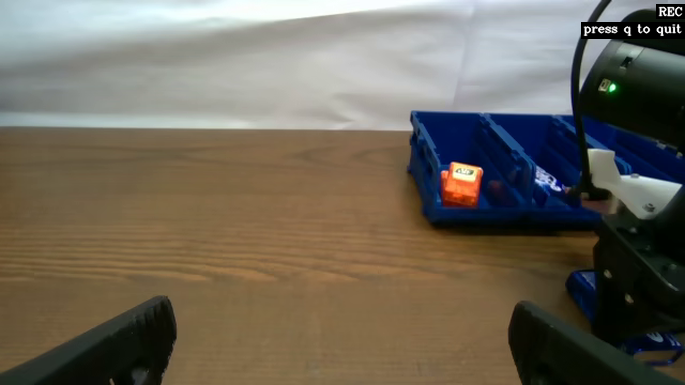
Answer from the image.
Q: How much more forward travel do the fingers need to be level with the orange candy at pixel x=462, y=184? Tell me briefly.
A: About 11.4 inches.
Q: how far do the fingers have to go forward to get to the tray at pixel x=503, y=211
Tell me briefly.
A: Still 10.1 inches.
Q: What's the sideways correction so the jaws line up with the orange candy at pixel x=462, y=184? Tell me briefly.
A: 4.9 inches to the right, roughly.
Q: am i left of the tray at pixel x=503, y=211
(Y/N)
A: Y
